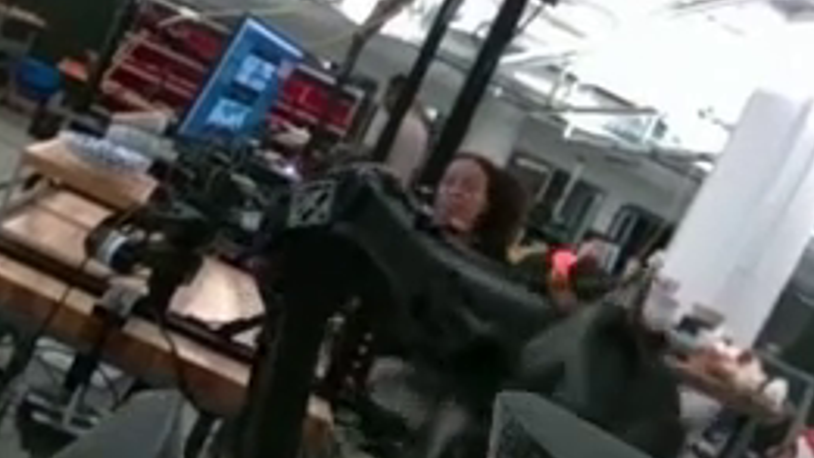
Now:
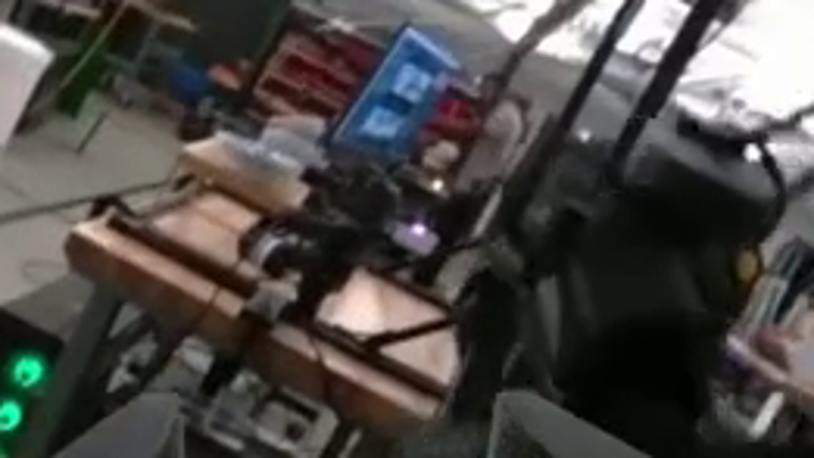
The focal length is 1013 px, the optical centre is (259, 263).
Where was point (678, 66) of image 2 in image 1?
[502, 43]
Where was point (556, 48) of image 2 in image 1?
[400, 30]
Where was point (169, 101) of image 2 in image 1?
[18, 97]
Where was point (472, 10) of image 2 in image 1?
out of view
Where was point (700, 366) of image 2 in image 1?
moved
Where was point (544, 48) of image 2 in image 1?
[388, 30]
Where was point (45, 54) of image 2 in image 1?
out of view
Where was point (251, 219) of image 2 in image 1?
[100, 216]
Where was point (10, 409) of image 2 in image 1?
out of view
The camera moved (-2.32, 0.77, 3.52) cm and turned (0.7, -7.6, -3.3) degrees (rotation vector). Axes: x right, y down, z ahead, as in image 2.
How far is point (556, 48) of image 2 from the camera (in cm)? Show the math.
In image 1: (400, 30)
Lens distortion: small
Corrected for the turn = (400, 30) rotated by (-0.7, 7.6, 3.3) degrees = (553, 49)
Parallax in x = 553 − 556 = -3 px, too small to triangulate
Depth by eye ≈ 487.2 cm
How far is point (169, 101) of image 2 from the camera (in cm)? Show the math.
In image 1: (18, 97)
Lens distortion: small
Corrected for the turn = (18, 97) rotated by (-0.7, 7.6, 3.3) degrees = (166, 104)
Parallax in x = 166 − 169 = -3 px, too small to triangulate
Depth by eye ≈ 561.6 cm
